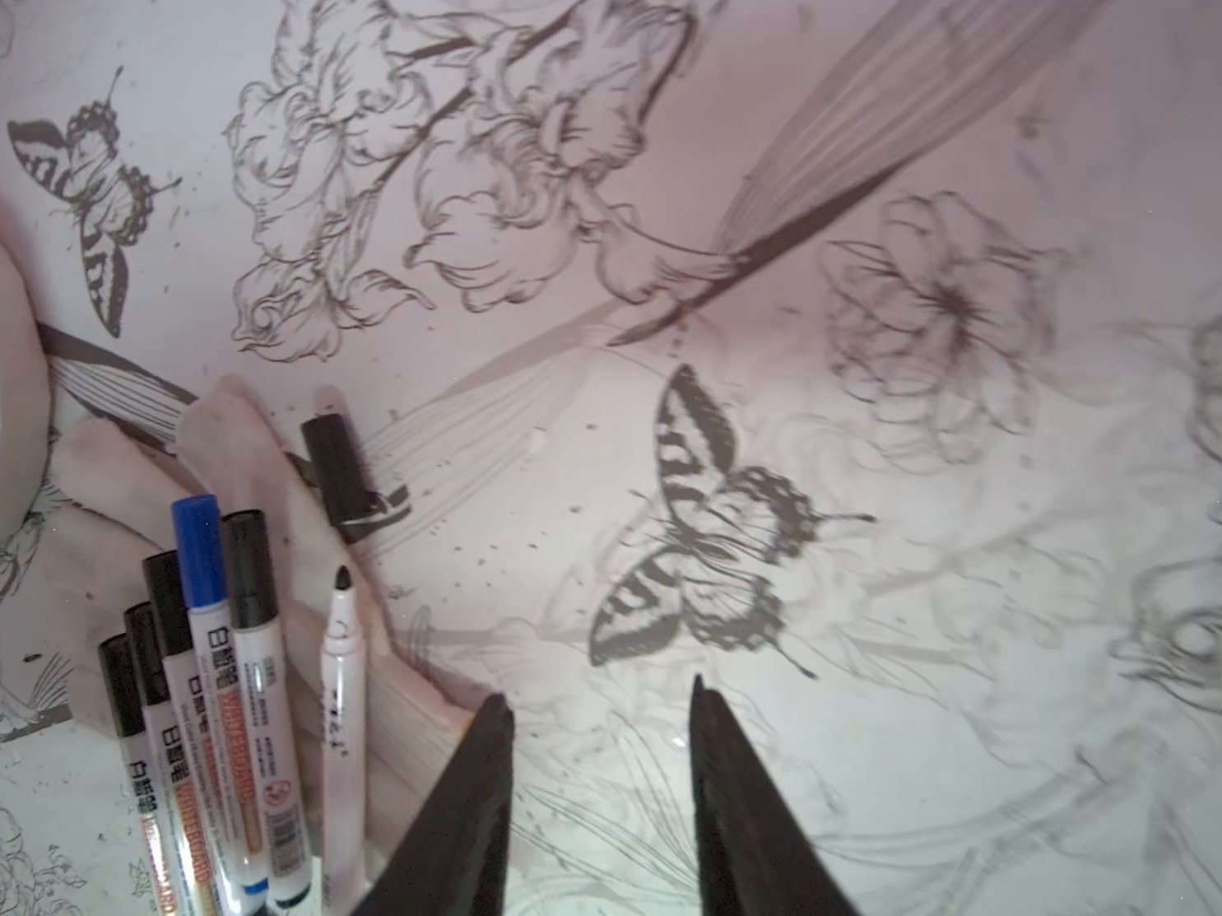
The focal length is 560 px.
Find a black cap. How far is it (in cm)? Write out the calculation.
Pixel: (247, 557)
Endpoints: (241, 511), (256, 626)
Size in pixels = sqrt((256 - 241)**2 + (626 - 511)**2) = 116 px
Real size ~ 3.5 cm
Distance = focal length * real size / size in pixels = 560 * 3.5 / 116 = 16.9 cm
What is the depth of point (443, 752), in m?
0.181
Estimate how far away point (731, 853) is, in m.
0.069
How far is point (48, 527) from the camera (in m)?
0.242
